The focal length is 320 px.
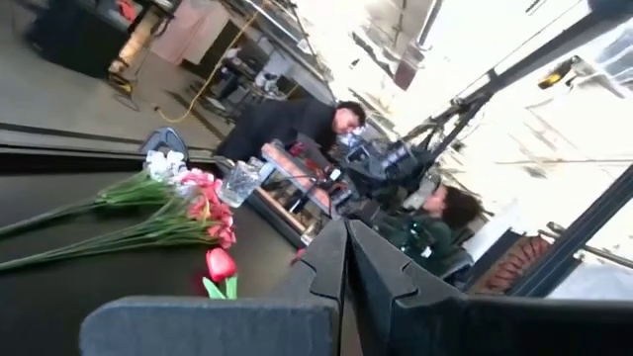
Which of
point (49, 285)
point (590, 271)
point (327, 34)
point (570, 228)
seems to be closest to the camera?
point (49, 285)

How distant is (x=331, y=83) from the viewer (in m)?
5.094

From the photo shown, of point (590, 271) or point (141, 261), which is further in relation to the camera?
point (590, 271)

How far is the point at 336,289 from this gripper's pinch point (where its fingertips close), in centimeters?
4.9

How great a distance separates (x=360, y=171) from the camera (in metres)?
0.558

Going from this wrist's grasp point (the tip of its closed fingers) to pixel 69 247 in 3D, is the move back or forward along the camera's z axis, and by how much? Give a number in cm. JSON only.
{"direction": "forward", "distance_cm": 19.5}

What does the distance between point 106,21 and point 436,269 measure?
3.621m

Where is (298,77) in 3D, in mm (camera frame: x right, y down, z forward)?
(-335, -1698, 5271)

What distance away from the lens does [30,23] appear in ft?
10.027

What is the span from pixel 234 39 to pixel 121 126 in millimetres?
3179

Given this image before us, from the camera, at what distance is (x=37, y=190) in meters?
0.339

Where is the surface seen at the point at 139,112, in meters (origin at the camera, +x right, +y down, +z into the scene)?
(-1.941, -0.745, 3.459)

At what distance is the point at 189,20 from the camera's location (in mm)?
5230

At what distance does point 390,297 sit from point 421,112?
5.173 m

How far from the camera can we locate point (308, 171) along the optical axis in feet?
6.456

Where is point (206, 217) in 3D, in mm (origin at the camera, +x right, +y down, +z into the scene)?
(-174, 56, 495)

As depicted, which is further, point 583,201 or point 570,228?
point 583,201

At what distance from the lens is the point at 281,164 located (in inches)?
74.11

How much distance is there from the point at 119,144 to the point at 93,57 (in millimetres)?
1349

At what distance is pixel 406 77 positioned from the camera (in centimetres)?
478.7

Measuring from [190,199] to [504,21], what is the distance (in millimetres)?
3378

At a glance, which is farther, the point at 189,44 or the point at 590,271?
the point at 189,44

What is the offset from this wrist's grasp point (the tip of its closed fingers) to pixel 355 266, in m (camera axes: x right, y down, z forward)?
(0.000, 0.004, -0.023)

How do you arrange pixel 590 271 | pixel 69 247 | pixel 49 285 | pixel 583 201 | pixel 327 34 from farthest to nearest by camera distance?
pixel 327 34, pixel 583 201, pixel 590 271, pixel 69 247, pixel 49 285

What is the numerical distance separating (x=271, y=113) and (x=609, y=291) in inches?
112.55

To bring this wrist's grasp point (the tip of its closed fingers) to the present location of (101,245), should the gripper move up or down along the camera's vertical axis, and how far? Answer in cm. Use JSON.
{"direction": "down", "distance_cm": 4.9}

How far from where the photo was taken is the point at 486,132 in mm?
4610
